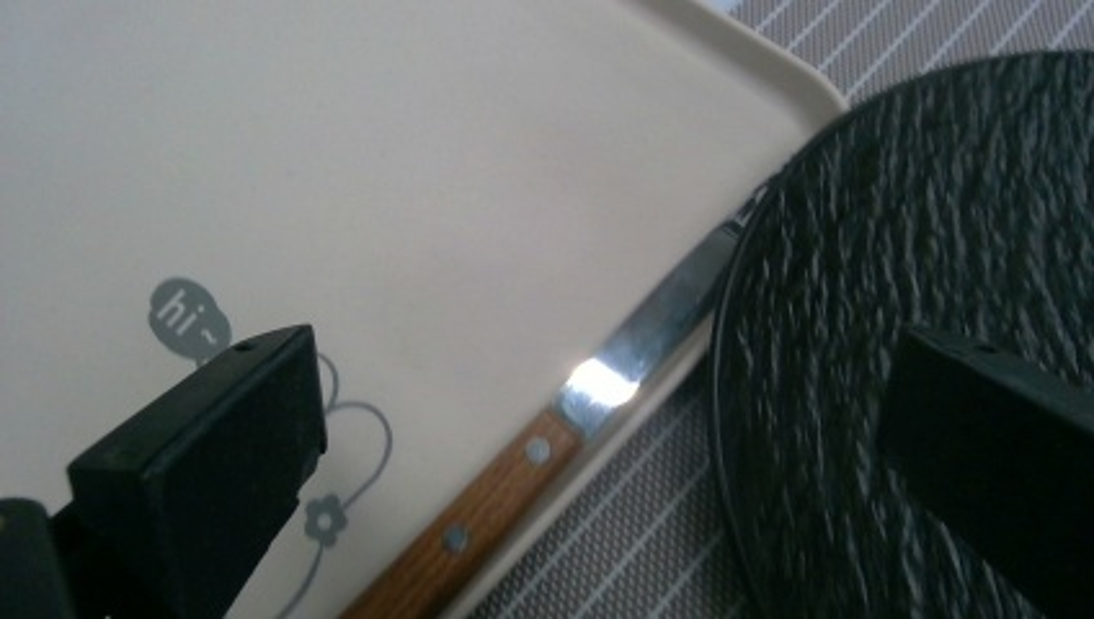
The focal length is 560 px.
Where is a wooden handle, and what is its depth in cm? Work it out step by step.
Location: (419, 584)
Edges: (447, 511), (489, 552)
Size in pixels = sqrt((489 - 447)**2 + (552 - 511)**2) = 59 px
True size ~ 1.4 cm
Distance = focal length * true size / size in pixels = 560 * 1.4 / 59 = 13.3 cm
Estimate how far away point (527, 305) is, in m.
0.162
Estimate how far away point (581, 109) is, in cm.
18.4
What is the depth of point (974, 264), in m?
0.145
